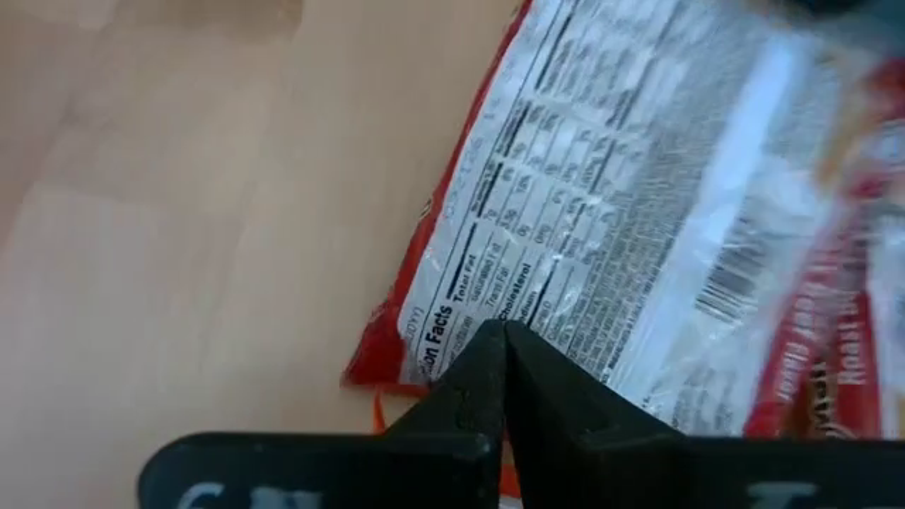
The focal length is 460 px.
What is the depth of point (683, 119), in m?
0.112
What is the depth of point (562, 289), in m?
0.106
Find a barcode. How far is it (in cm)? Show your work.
Position in the image: (724, 299)
Edge pixels: (715, 317), (758, 231)
Span in the image = sqrt((758 - 715)^2 + (317 - 231)^2) = 96 px
Real span: about 2.4 cm
Distance = focal length * real span / span in the image = 460 * 2.4 / 96 = 11.5 cm
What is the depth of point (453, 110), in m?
0.137
